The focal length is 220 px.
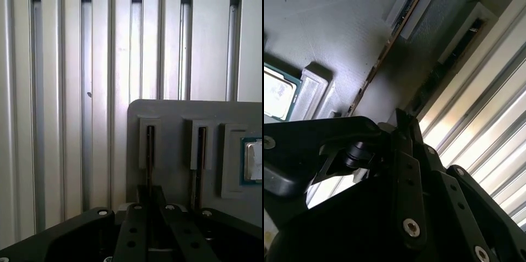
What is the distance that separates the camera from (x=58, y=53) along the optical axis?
172mm

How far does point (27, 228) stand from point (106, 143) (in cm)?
9.9

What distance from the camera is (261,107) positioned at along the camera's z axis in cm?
16.7

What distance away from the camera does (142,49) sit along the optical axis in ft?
0.56

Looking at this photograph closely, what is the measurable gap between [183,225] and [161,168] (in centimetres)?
8.0

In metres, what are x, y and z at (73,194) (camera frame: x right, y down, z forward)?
(-0.048, 0.053, 0.179)

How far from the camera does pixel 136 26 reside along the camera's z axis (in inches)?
6.75

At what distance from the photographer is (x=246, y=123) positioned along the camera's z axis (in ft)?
0.54

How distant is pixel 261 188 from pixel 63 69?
0.610 ft

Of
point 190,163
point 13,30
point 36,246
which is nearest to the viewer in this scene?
point 36,246

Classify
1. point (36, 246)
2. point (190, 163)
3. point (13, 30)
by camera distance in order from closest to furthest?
point (36, 246)
point (190, 163)
point (13, 30)

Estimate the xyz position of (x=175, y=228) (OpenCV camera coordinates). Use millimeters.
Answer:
(19, 40, 88)

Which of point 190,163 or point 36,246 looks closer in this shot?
point 36,246

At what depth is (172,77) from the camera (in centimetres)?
17.3

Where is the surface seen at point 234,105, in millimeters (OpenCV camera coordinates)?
(81, -20, 167)

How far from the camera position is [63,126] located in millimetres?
176

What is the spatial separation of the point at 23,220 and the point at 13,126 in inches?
3.14

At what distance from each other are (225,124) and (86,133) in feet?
0.36

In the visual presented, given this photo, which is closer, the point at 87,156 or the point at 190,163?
the point at 190,163

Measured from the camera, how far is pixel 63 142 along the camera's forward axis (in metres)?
0.18

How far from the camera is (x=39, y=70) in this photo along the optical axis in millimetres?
174

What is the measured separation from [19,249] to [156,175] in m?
0.11

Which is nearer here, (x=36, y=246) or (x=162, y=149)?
(x=36, y=246)
